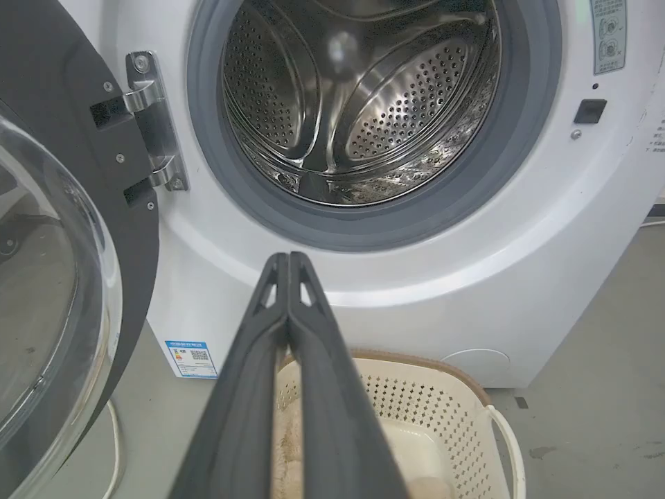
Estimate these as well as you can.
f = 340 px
Measure pixel (525, 417) to the white washing machine located at (544, 263), straight line.
about 32.5 centimeters
I want to know how far the white washing machine located at (544, 263) is from the camera.
about 41.7 centimeters
closest to cam between pixel (525, 417) and pixel (28, 62)?
pixel (28, 62)
please estimate depth for the cream basket located at (433, 409)
about 53.2 centimeters
How far is pixel (440, 355) from where the picture was taken?
about 53.3 centimeters
Which is nearer to the camera, would you say: pixel (196, 19) or pixel (595, 82)?
pixel (196, 19)
Looking at this photo, what's the depth of pixel (111, 220)?
about 27.2 centimeters
Give me the range from the camera to pixel (289, 123).
about 41.4 centimeters
